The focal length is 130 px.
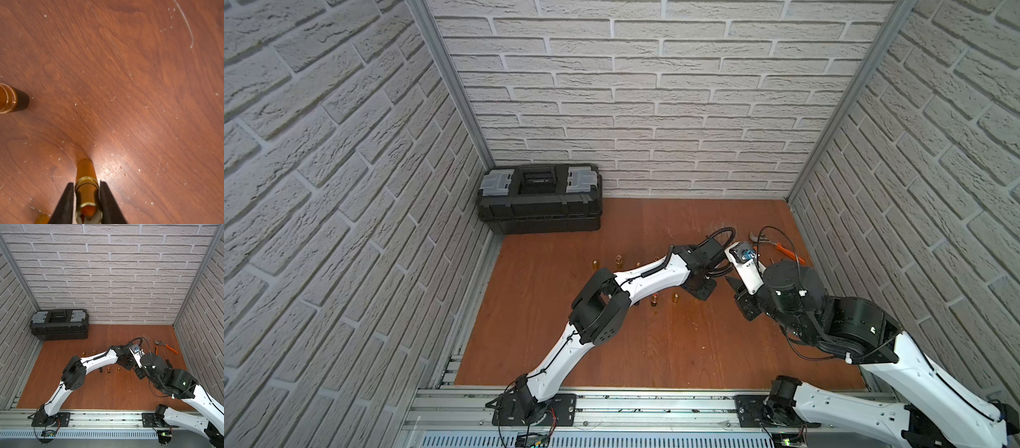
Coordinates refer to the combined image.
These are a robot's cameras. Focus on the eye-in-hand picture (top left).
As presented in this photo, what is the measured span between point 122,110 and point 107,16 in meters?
0.09

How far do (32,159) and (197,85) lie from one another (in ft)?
0.65

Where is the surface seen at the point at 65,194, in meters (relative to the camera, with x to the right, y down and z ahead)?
(-0.029, 0.049, 0.073)

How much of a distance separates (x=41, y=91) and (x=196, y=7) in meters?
0.18

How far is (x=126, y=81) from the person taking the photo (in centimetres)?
13.9

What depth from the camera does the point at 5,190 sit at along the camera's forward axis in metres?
0.11

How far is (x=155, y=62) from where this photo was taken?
0.484 ft

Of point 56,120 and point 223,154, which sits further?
point 223,154

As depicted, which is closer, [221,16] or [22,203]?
[22,203]

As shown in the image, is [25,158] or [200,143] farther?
[200,143]

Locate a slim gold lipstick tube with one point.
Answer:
[85, 170]

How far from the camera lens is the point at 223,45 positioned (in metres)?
0.17

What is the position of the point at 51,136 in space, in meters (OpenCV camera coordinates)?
(-0.062, 0.023, 0.119)

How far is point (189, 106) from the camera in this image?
16.4 cm

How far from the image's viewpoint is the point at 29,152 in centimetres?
11.3

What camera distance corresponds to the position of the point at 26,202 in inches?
4.52

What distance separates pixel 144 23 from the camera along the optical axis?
0.14m

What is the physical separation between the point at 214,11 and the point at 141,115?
132 millimetres
